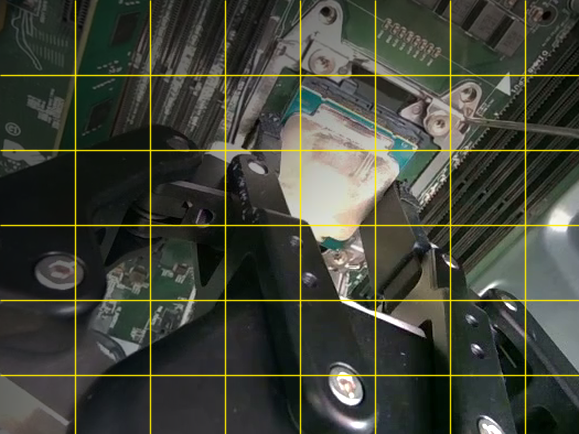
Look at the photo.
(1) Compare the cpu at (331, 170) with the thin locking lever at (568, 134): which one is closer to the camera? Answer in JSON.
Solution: {"estimate": "thin locking lever"}
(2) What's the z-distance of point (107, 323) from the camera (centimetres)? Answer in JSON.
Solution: {"estimate_cm": 22.4}
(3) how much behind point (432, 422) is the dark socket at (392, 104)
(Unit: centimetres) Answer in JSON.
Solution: {"estimate_cm": 7.6}
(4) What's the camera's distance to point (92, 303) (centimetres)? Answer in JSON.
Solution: {"estimate_cm": 6.2}
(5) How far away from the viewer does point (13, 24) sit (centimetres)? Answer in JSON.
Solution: {"estimate_cm": 13.7}
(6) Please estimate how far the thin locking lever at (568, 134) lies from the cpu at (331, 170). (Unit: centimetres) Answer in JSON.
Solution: {"estimate_cm": 6.8}
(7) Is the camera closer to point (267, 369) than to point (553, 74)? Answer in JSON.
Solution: {"estimate": true}
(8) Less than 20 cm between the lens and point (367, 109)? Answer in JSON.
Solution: {"estimate": true}
